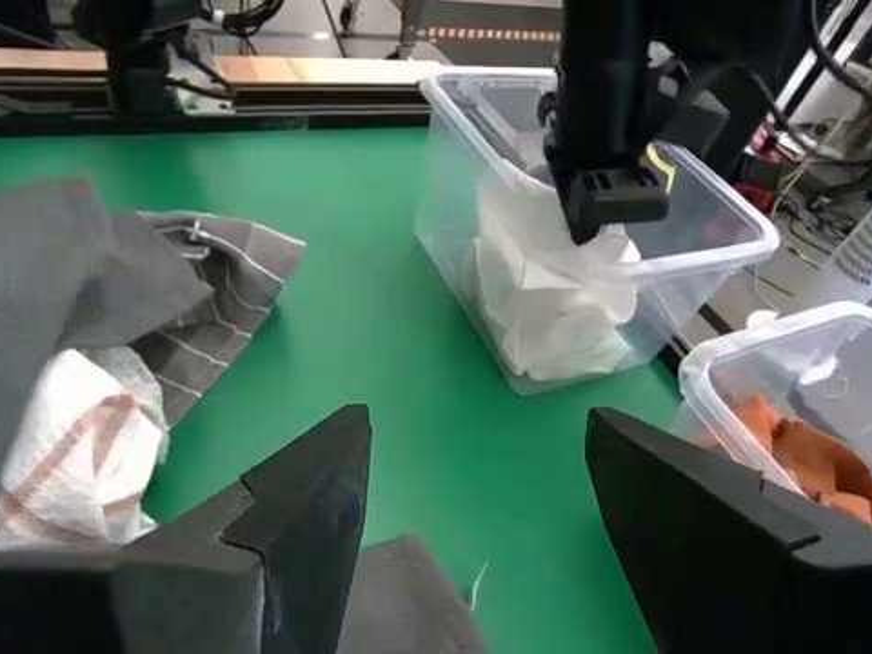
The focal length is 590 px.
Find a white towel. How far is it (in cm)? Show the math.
Pixel: (80, 464)
Opposite edges: (15, 445), (140, 500)
Size in pixels = sqrt((140 - 15)^2 + (500 - 445)^2) = 137 px
Real size: about 5.6 cm
Distance from the camera = focal length * real size / size in pixels = 590 * 5.6 / 137 = 24.1 cm
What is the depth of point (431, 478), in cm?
38.5
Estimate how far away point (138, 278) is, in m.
0.317
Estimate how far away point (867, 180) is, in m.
2.905
